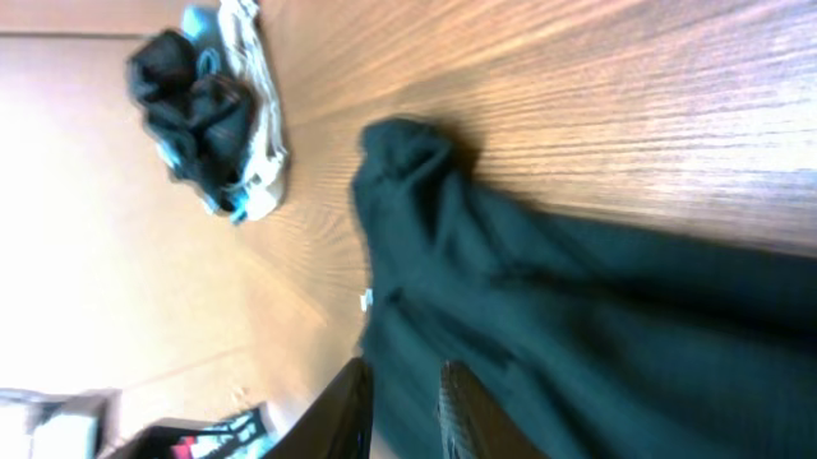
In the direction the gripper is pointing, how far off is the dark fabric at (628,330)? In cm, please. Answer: 5.0cm ahead.
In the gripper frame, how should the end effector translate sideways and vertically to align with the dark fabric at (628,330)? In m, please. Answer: Go 0.081m to the right and 0.026m down.
